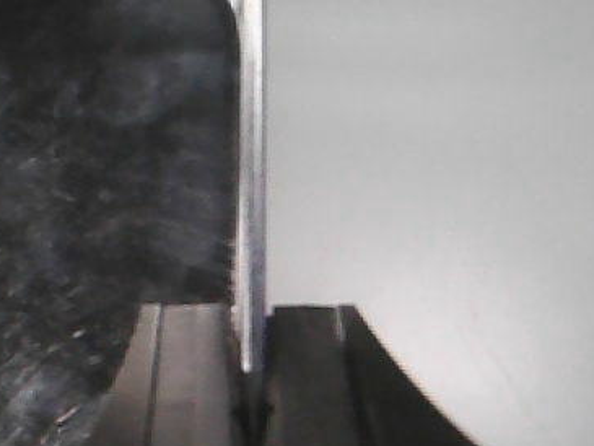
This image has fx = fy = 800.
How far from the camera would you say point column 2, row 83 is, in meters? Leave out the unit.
0.203
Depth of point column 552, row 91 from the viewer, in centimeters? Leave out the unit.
131.5
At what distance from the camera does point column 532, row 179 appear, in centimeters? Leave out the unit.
115.5
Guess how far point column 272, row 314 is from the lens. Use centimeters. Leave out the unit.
12.1
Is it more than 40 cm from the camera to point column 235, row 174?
No.
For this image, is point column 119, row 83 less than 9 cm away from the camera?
No.
